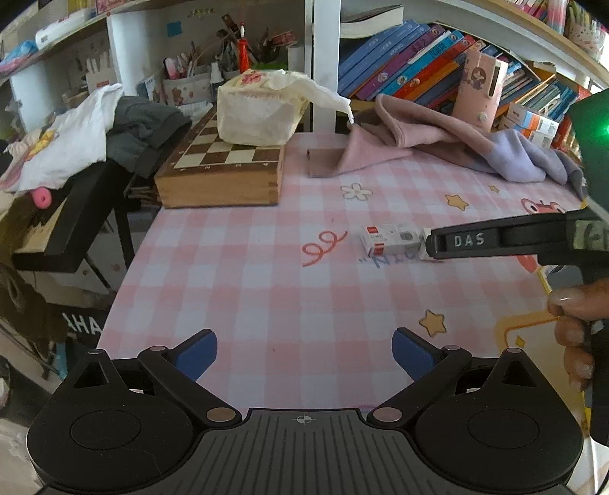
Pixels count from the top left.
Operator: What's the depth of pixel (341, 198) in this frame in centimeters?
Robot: 32.8
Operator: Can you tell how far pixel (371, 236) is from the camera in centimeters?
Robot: 26.6
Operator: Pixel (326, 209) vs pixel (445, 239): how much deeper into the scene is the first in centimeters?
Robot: 15.9
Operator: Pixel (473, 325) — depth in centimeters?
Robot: 21.8
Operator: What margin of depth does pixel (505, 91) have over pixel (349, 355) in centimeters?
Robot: 20.5
